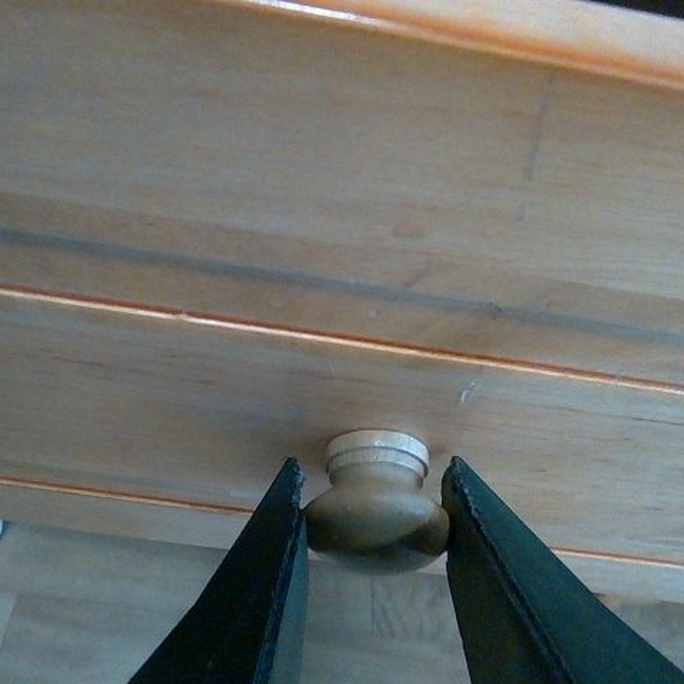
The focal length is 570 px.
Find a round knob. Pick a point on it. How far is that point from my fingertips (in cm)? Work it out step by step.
Where the fingertips would meet: at (359, 476), depth ≈ 10.0 cm
Round knob: at (375, 523), depth ≈ 8.4 cm
Forward = object depth - fingertip depth = 8.4 - 10.0 = -1.6 cm
Right of the fingertips ≈ 0.1 cm
Down from the fingertips ≈ 0.4 cm
Straight-line distance = √(forward² + right² + down²) = √((-1.6)² + 0.1² + 0.4²) = 1.7 cm
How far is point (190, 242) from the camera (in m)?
0.06
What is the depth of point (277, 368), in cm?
8.1
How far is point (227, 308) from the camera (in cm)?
7.2
